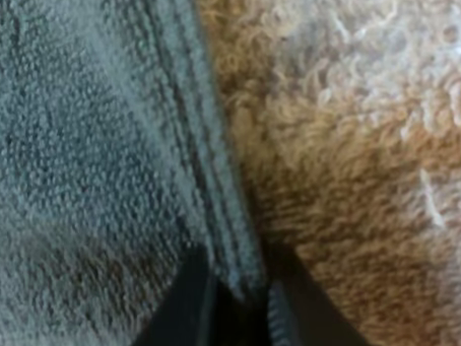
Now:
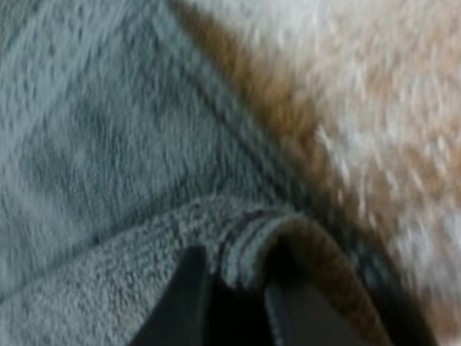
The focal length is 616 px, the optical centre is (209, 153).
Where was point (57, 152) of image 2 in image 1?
out of view
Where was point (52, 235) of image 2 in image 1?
out of view
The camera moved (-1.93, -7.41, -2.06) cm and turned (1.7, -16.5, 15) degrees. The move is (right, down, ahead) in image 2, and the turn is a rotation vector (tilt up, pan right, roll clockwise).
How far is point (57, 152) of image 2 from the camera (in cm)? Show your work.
Same point in image 1: out of view, so can't triangulate
Depth by eye ≈ 16.1 cm
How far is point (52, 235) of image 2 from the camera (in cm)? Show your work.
Same point in image 1: out of view, so can't triangulate
Depth by eye ≈ 16.6 cm
